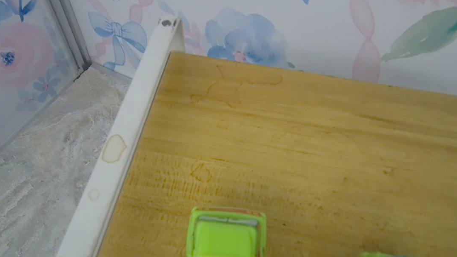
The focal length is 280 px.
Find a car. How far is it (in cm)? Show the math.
Position in the image: (226, 241)
Endpoints: (186, 236), (265, 248)
Apparent size = √((265 − 186)² + (248 − 236)²) = 80 px
Physical size ≈ 2.7 cm
Depth = focal length × physical size ÷ apparent size = 280 × 2.7 ÷ 80 = 9.4 cm
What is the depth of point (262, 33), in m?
0.44
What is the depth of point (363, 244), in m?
0.13
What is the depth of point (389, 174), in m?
0.15
